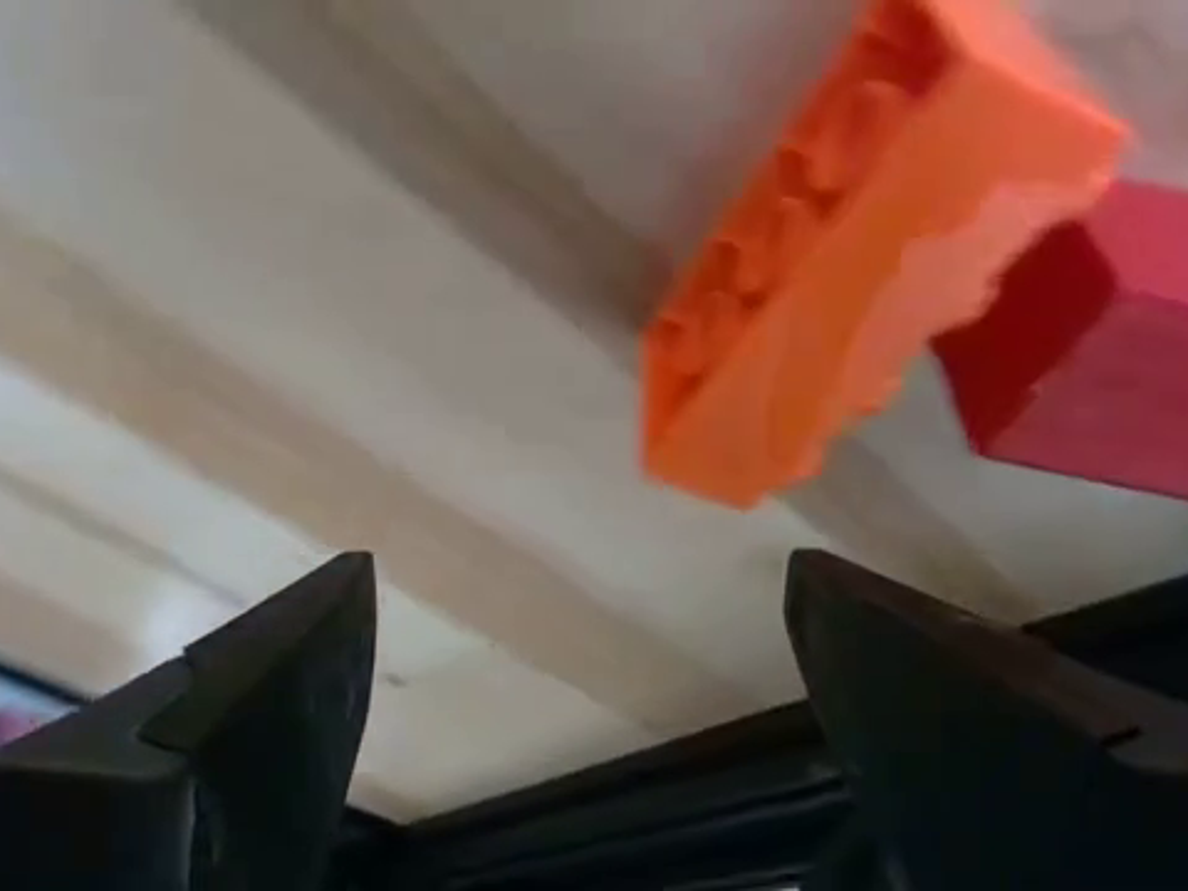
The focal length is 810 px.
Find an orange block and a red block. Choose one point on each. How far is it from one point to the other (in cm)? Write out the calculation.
Orange block: at (865, 236), depth ≈ 8.8 cm
Red block: at (1162, 335), depth ≈ 9.2 cm
Offset in the image plane ≈ 3.8 cm
Depth offset = 9.2 − 8.8 = 0.4 cm
Distance = √(offset in the image plane² + depth offset²) = √(3.8² + 0.4²) = 3.8 cm
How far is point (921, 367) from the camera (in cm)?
13.7
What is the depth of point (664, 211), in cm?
12.2
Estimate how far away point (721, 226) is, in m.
0.122
